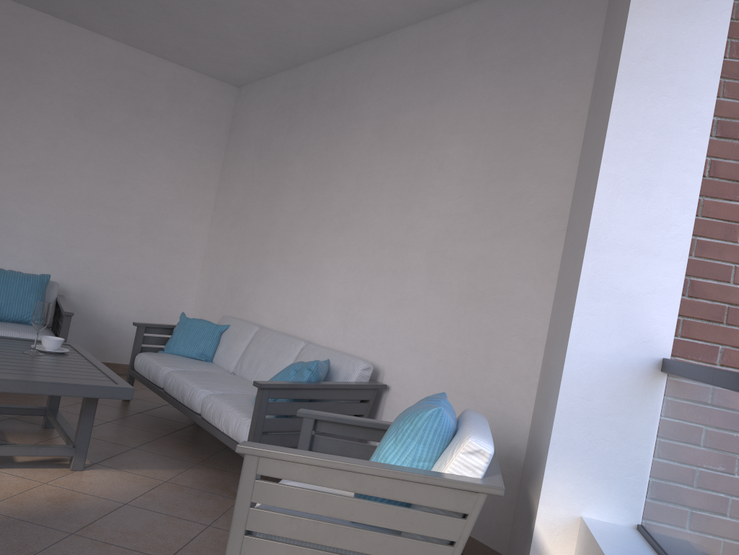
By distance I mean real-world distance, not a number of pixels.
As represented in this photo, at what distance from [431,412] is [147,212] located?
456 centimetres

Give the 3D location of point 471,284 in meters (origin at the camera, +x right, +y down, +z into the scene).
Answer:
(0.53, 0.04, 3.31)

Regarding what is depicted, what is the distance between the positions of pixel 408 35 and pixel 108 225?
3.18 m

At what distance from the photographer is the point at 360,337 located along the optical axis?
399cm

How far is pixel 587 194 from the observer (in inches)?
98.9

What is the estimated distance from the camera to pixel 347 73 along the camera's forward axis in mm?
4676

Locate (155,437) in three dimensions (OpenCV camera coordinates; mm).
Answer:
(-1346, 1006, 4026)

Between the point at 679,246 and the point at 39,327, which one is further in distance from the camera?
the point at 39,327

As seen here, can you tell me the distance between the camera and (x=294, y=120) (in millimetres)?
5209

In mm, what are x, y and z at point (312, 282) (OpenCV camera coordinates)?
(-408, 39, 4556)

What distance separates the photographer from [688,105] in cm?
230

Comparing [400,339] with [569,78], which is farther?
[400,339]

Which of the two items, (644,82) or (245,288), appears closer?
(644,82)

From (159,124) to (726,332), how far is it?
5073mm

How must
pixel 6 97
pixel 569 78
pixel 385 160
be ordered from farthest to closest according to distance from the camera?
pixel 6 97, pixel 385 160, pixel 569 78

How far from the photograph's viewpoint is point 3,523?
2.45m

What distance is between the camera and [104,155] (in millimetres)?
5608

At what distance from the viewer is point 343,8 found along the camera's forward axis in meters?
4.09

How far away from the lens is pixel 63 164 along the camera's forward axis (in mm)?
5427

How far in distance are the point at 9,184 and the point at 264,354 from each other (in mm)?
2689

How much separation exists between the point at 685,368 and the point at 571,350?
0.39 metres

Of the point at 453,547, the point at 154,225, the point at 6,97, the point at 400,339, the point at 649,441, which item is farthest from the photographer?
the point at 154,225

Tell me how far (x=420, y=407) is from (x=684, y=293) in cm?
102
